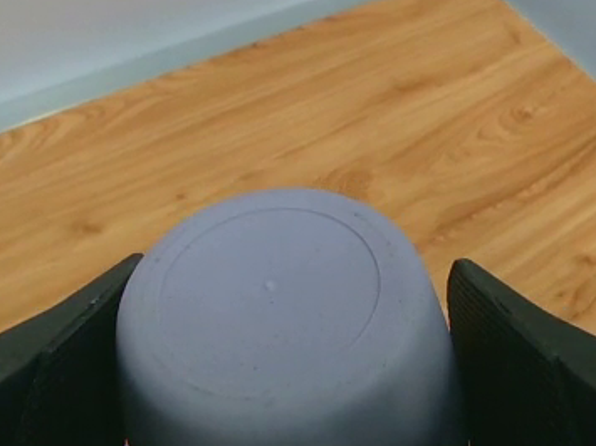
estimated 3D distance, the point at (437, 381) to the point at (373, 264)	2 cm
the point at (405, 280) to the point at (235, 188) dist	30 cm
d(the point at (83, 254), the point at (440, 379))	30 cm
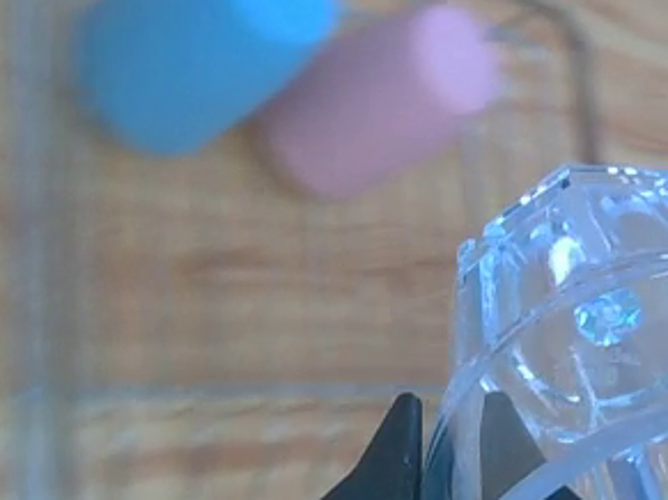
estimated 3D distance, the point at (418, 228) to the point at (361, 186)	10 cm
the point at (315, 74) to the point at (198, 494) dist	21 cm
d(the point at (366, 159), the point at (324, 274))	9 cm
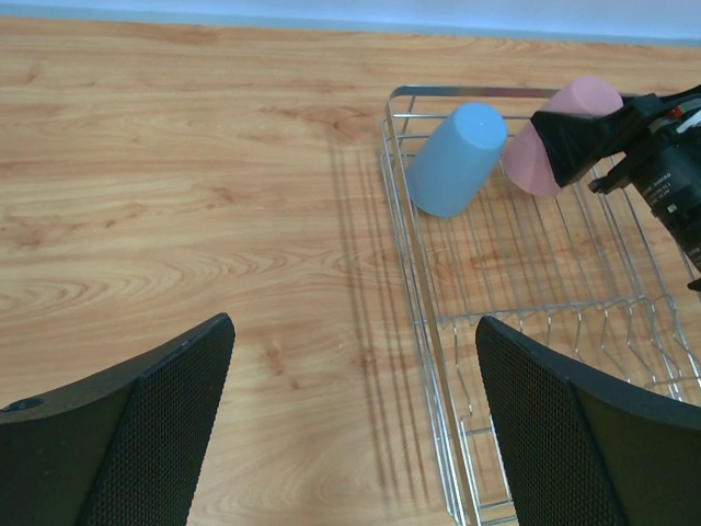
estimated 3D distance, the point at (145, 80) to the point at (642, 201)	64 cm
the point at (237, 389) to the point at (110, 119) dist	32 cm
d(the point at (27, 92), the point at (644, 125))	58 cm
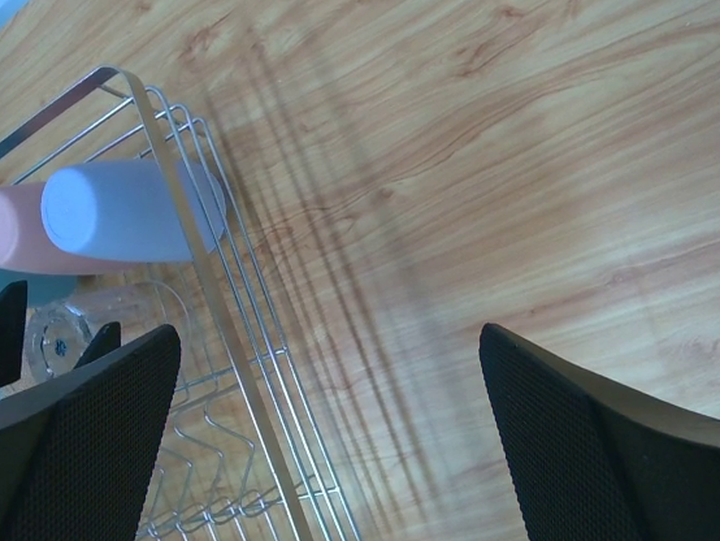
estimated 3D distance, the point at (480, 298) to the point at (525, 406)	23 cm
the point at (404, 236) to the point at (537, 480) dist	26 cm
d(the point at (244, 112), the point at (317, 441))	27 cm
